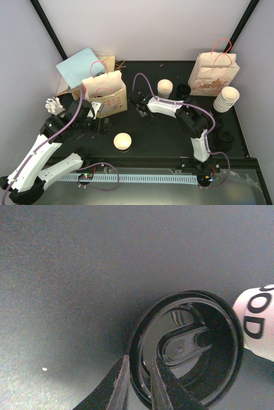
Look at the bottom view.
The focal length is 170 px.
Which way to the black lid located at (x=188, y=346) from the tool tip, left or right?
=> Going by the photo, right.
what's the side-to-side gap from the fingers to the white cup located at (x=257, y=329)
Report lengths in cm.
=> About 9.1 centimeters right, I think.
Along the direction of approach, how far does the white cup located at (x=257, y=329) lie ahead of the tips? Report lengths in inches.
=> It's 1.5 inches.
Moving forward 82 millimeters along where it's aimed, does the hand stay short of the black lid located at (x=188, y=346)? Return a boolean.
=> False
